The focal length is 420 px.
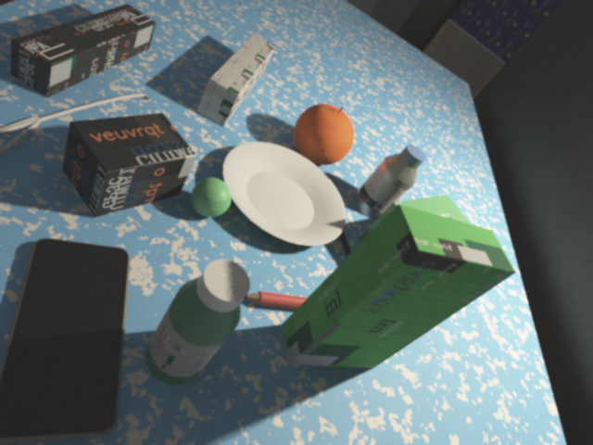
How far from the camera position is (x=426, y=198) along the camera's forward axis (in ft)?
1.724

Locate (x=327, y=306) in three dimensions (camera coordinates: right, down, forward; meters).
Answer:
(0.025, 0.067, 0.332)

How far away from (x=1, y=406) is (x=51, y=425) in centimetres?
3.0

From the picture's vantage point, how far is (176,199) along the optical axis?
428 mm

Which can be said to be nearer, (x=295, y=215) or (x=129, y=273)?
(x=129, y=273)

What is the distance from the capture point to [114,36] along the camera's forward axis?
0.485 m

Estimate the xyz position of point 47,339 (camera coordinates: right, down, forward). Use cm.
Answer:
(-16.8, 7.9, 28.3)

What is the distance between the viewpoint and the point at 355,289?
30.5cm

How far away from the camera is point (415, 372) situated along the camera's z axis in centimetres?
43.6

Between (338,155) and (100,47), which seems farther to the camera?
(338,155)

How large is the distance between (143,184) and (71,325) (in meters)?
0.136

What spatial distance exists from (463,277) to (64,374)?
27.7 centimetres

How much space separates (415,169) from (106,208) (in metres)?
0.360

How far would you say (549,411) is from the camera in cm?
50.0

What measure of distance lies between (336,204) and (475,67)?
86.44 inches

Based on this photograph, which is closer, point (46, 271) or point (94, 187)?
point (46, 271)

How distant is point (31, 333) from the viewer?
281 millimetres

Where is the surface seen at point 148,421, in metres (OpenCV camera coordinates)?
(-0.102, 0.137, 0.289)

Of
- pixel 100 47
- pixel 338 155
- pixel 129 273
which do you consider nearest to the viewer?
pixel 129 273

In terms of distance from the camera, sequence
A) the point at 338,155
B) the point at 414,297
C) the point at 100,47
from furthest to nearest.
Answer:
the point at 338,155 → the point at 100,47 → the point at 414,297

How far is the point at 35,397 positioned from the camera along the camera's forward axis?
0.259 meters

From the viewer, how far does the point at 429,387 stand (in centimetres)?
43.2

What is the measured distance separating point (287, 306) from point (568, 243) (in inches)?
21.36
